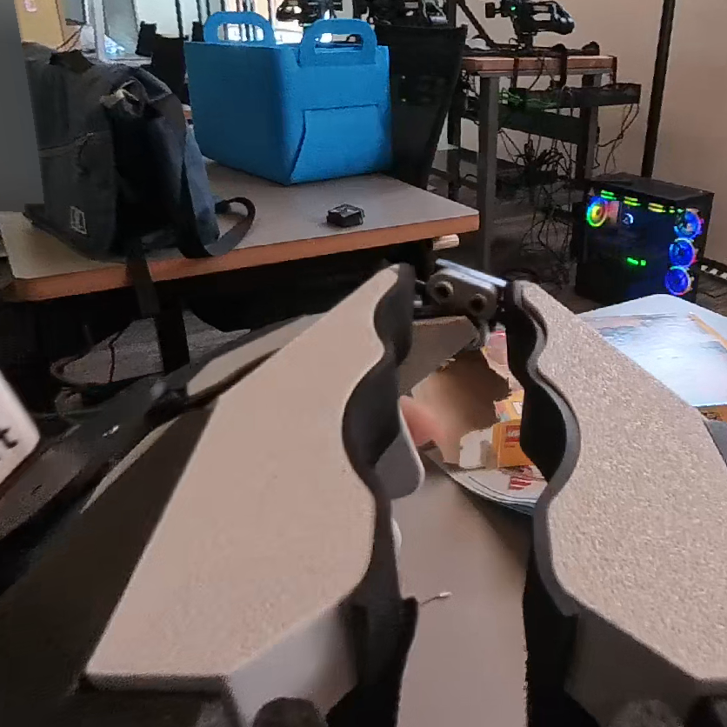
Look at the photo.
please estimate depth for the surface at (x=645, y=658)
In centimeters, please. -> 6.3
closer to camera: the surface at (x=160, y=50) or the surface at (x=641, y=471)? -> surface at (x=641, y=471)
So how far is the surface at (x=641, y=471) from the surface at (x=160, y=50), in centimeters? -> 344.2
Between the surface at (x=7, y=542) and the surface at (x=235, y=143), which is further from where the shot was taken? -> surface at (x=235, y=143)
